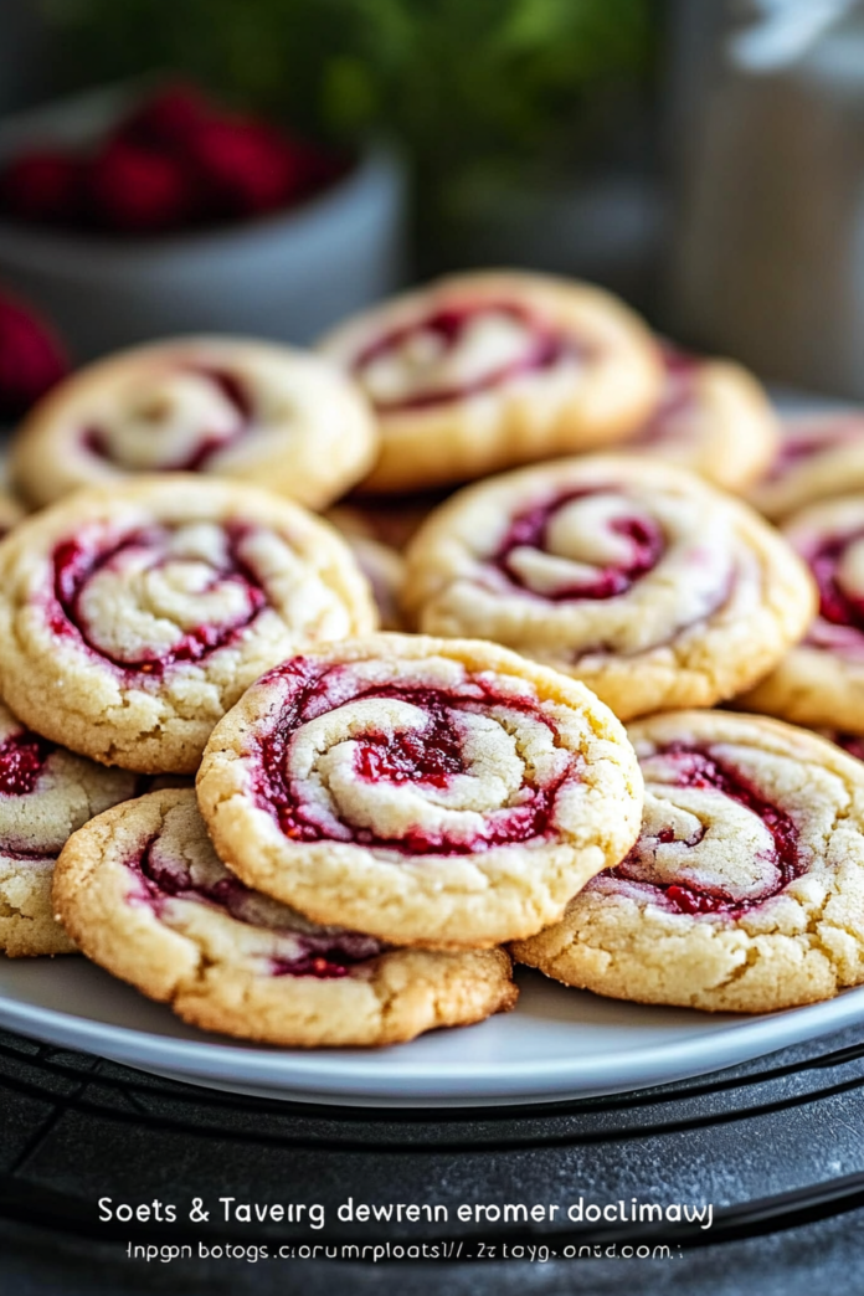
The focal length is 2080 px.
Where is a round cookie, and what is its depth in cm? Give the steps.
Position in the image: (248, 942)
Edges: (58, 869), (505, 1008)
Apparent size = √((505 − 58)² + (1008 − 869)²) = 468 px
True size ≈ 7.4 cm
Depth = focal length × true size / apparent size = 2080 × 7.4 / 468 = 32.9 cm
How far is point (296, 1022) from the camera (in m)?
0.321
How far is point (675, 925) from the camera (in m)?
0.336
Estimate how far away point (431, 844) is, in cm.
33.1
